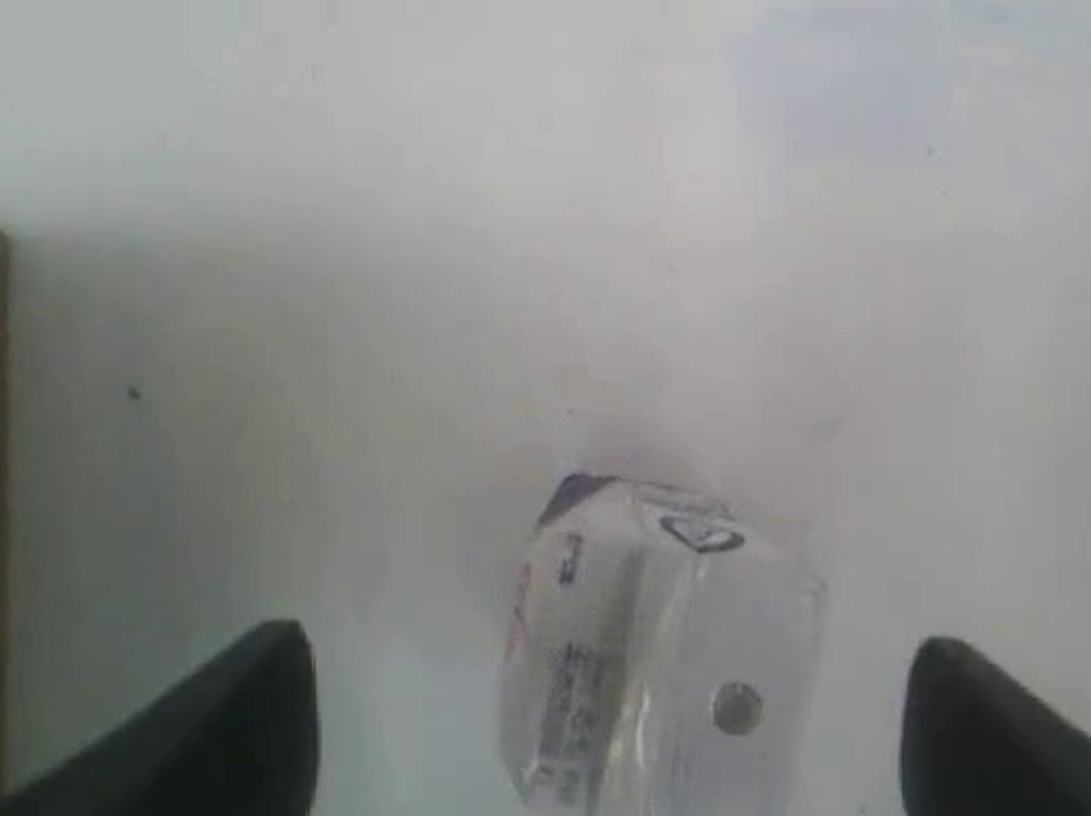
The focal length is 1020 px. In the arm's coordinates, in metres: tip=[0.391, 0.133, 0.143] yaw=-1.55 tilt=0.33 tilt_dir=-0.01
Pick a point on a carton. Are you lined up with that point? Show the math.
Carton: pixel (661, 665)
Spot straight below the gripper: (609, 665)
Error right in the image ~ 0.008 m
Error up in the image ~ 0.001 m
Image right, in the arm's axes = (cos(yaw), sin(yaw)) = (cos(-1.55), sin(-1.55)) = (0.021, -1.000)
Image up, in the arm's axes = (-sin(yaw), cos(yaw)) = (1.000, 0.021)
Move = error right * image right + error up * image up = 0.008 * (0.021, -1.000) + 0.001 * (1.000, 0.021) = (0.001, -0.008) m
Goal = tip + move = (0.391, 0.133) + (0.001, -0.008) = (0.392, 0.125) m
Length of the move = sqrt(0.001**2 + (-0.008)**2) = 0.008 m
Lined up (within 0.02 m)? 0.008 < 0.02, so yes
